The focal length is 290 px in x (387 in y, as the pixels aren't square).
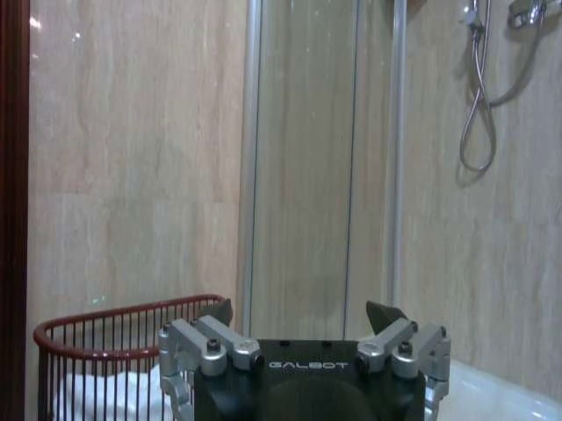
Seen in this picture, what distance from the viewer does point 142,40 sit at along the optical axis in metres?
0.704

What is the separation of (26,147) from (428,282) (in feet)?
4.627

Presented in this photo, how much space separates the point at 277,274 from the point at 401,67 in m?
1.039

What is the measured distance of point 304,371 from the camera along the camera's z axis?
127mm

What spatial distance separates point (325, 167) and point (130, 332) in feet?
2.379

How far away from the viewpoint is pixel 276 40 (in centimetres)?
94.1

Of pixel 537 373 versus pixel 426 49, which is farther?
pixel 426 49

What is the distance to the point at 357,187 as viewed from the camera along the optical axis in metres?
1.302

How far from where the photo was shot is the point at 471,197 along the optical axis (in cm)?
119.2

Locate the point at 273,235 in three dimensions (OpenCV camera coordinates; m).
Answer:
(-0.039, 0.057, 0.929)

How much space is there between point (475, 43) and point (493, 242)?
24.29 inches

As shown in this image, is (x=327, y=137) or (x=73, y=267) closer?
(x=73, y=267)

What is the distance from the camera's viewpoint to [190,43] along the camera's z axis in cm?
78.2

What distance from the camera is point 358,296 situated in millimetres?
1322

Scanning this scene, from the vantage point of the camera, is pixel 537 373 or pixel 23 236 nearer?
pixel 23 236

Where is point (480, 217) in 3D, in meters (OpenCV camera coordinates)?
(0.796, 0.019, 1.163)

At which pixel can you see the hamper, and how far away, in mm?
(105, 337), 660 mm

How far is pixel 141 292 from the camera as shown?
0.716m
